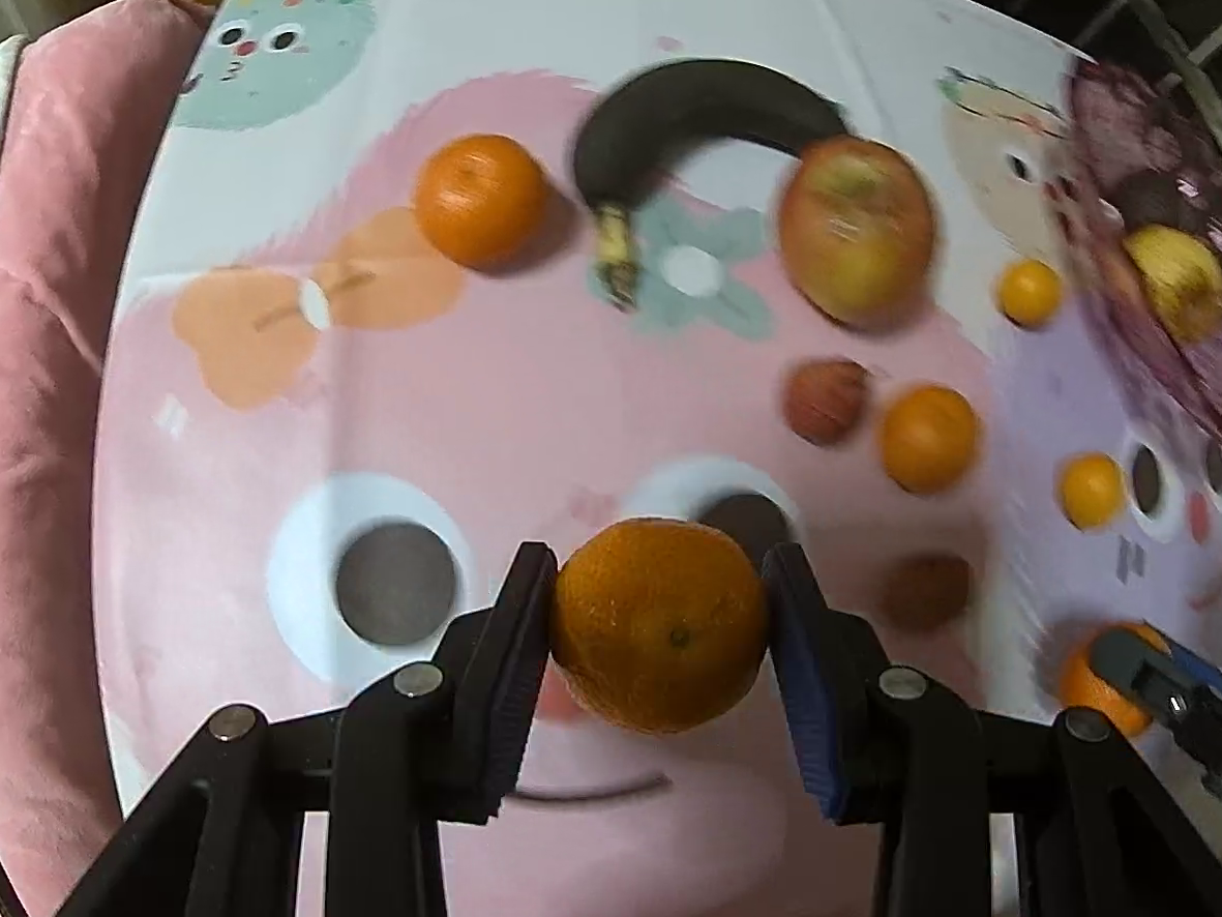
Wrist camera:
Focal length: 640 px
What does the orange at pixel (662,608) measure across? Answer in centimetres. No need to be exact. Reply in plain English. That'd be about 4 centimeters.
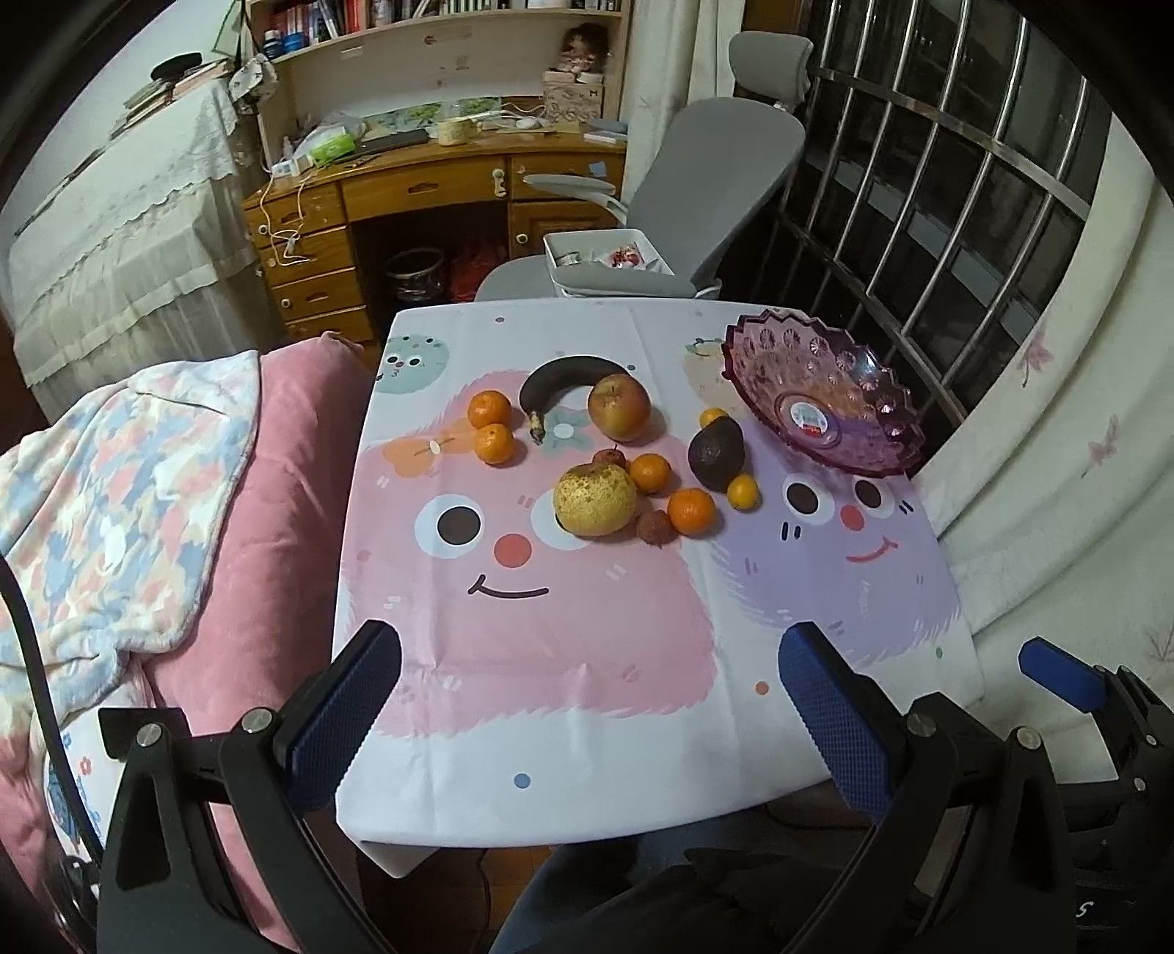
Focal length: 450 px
What does the dark avocado at pixel (719,448) measure across? Answer in centimetres. No need to be exact. Reply in plain English. That'd be about 6 centimeters.
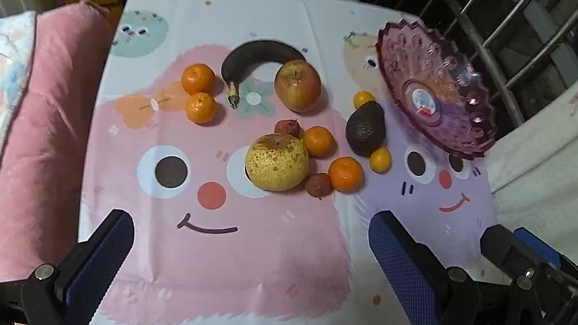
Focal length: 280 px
What does the red apple at pixel (296,80) measure across? Answer in centimetres. No need to be exact. Reply in plain English. That'd be about 6 centimeters.
